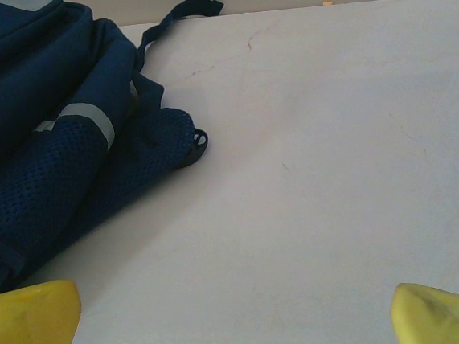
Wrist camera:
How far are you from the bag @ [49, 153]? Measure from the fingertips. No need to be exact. approx 12 cm
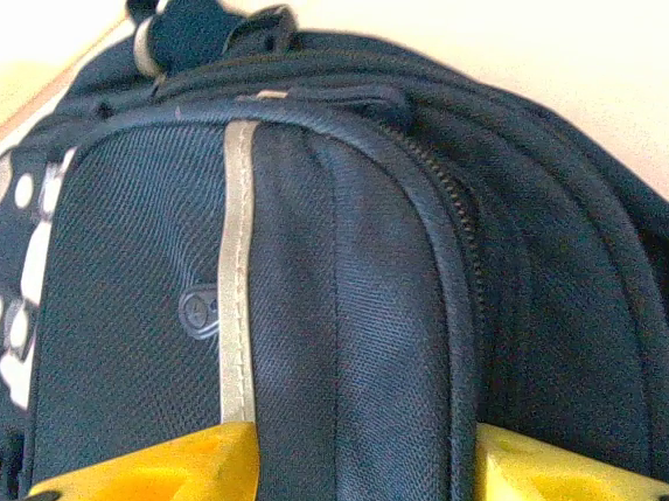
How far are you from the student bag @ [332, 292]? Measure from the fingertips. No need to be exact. approx 3 cm
